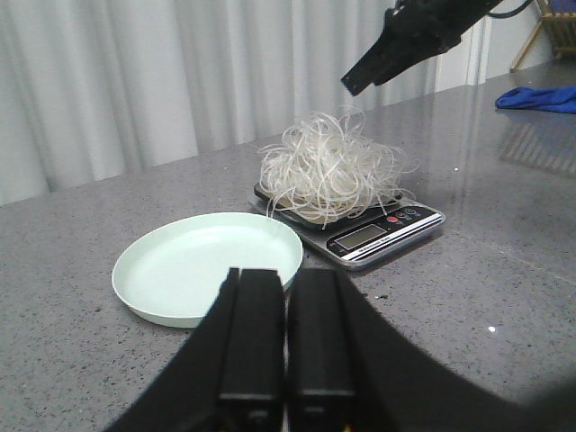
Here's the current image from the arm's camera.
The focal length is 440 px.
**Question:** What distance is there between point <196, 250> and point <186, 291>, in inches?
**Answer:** About 2.8 inches.

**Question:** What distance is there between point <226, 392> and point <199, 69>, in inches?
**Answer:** About 30.9 inches.

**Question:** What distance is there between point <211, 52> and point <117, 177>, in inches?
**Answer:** About 10.9 inches.

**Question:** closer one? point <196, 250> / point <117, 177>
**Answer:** Point <196, 250>.

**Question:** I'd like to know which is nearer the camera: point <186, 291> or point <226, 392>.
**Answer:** Point <226, 392>.

